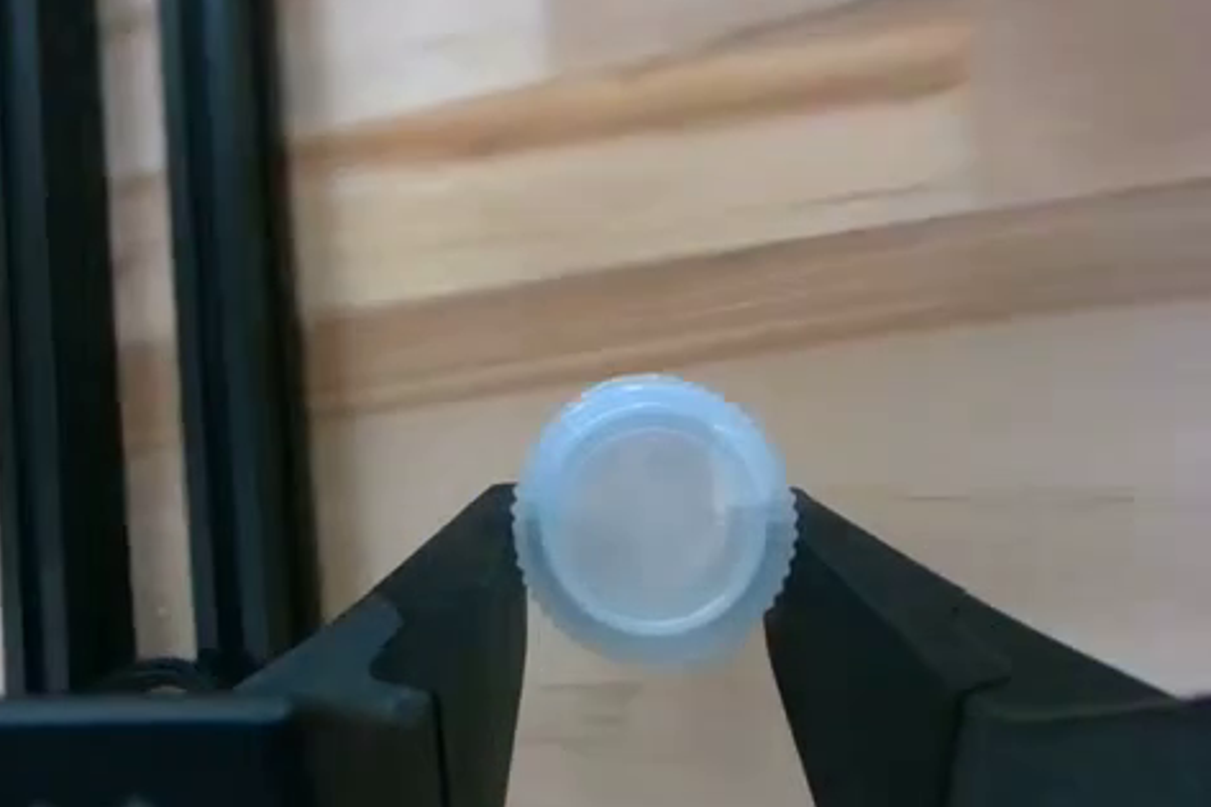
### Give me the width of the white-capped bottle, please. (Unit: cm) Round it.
3 centimetres

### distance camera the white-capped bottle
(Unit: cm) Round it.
8 centimetres

